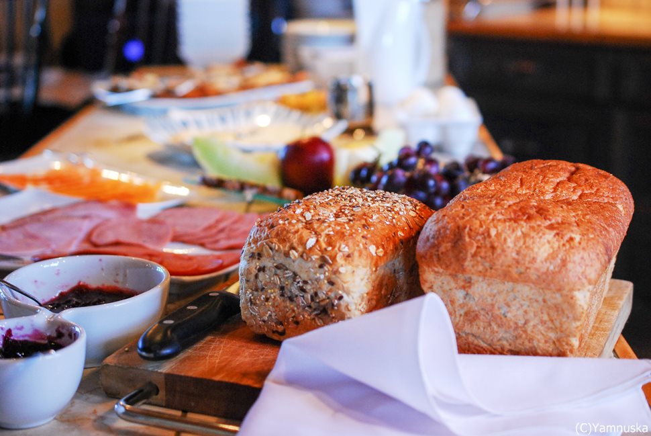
Q1. Estimate how far the bunch of purple grape located at (427, 175) lies from the white serving plate located at (199, 102) in the physical scene. Tell me briefly.
A1. Approximately 2.6 ft.

Q2. Estimate how far the honeydew melon slice located at (236, 162) lies from the bread knife located at (188, 324) in the physical scene. Tell me briefly.
A2. Approximately 1.7 ft.

Q3. Longest side of the bunch of purple grape — how long? Tell me briefly.
A3. Somewhere around 0.6 ft.

Q4. Planning a pinch grasp on the bread knife: how wide is it? Tell me briefly.
A4. Something like 0.1 ft.

Q5. longest dimension the white serving plate located at (199, 102)
Answer in a sentence.
A5. It measures roughly 1.3 ft.

Q6. Along the viewing direction, how far away is the white serving plate located at (199, 102)? Answer in a sentence.
A6. It's 6.2 ft away.

Q7. Of the honeydew melon slice located at (236, 162) and the bunch of purple grape, which is a longer way from the camera? Answer in a sentence.
A7. The honeydew melon slice is further.

